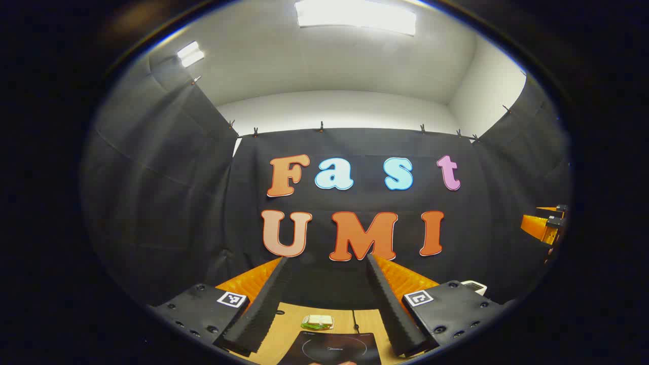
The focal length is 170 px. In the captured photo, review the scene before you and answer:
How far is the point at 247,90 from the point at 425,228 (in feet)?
9.64

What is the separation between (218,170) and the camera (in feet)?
3.14

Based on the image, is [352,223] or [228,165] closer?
[352,223]

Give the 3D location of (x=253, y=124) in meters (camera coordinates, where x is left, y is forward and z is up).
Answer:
(0.936, 1.905, 0.901)

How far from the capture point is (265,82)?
73.49 inches

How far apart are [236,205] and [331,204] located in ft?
2.04

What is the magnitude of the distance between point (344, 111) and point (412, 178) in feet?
4.62

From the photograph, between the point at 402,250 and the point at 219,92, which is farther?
the point at 219,92

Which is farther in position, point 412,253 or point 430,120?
point 430,120

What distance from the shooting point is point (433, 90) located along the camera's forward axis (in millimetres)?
1634

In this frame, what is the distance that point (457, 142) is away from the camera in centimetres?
84.1

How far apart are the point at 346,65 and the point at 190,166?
2132 millimetres

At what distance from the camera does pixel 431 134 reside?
0.91 meters

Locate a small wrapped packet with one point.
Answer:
(318, 320)

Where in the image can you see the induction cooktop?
(332, 349)

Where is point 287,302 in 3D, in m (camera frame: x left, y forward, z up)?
(0.214, 0.697, -0.794)

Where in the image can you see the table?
(291, 324)

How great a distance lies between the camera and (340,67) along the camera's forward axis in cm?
160.5

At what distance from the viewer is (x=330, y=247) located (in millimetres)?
774

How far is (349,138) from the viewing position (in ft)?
3.35
